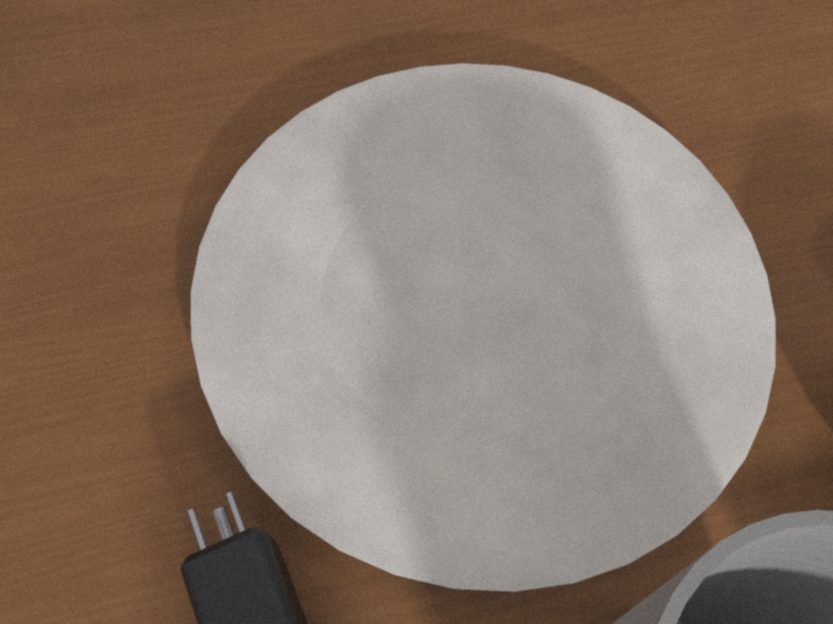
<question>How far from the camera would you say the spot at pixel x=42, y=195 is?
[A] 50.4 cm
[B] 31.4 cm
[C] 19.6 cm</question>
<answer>[B] 31.4 cm</answer>
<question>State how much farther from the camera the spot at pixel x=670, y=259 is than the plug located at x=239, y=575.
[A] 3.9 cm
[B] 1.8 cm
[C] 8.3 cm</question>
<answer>[C] 8.3 cm</answer>
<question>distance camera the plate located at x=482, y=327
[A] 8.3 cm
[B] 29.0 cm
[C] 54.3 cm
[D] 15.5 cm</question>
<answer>[B] 29.0 cm</answer>
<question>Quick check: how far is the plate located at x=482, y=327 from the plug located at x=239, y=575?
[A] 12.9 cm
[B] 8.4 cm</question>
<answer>[A] 12.9 cm</answer>
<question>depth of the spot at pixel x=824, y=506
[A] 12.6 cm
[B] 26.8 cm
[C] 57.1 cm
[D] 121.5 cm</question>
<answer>[B] 26.8 cm</answer>
